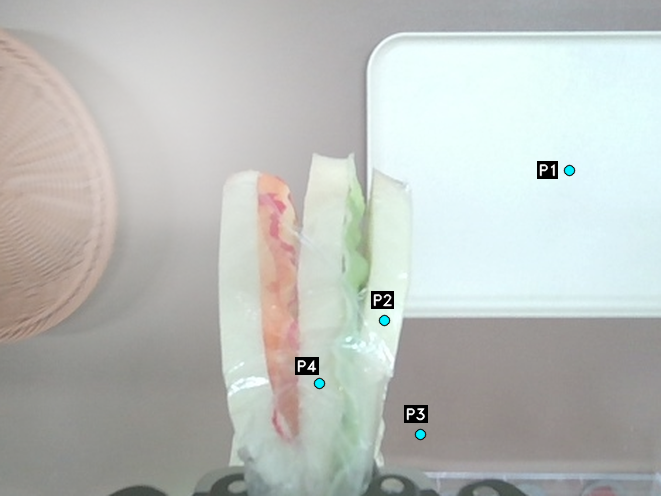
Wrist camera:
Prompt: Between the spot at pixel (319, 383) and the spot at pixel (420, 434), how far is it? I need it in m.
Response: About 0.500 m.

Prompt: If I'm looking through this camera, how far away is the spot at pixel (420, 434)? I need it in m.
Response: About 0.589 m.

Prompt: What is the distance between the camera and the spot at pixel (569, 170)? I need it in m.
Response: About 0.507 m.

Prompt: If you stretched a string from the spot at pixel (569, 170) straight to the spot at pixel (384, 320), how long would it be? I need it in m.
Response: About 0.429 m.

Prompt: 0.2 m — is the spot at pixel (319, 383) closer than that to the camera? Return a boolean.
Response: True

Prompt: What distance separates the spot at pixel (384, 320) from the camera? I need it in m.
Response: About 0.146 m.

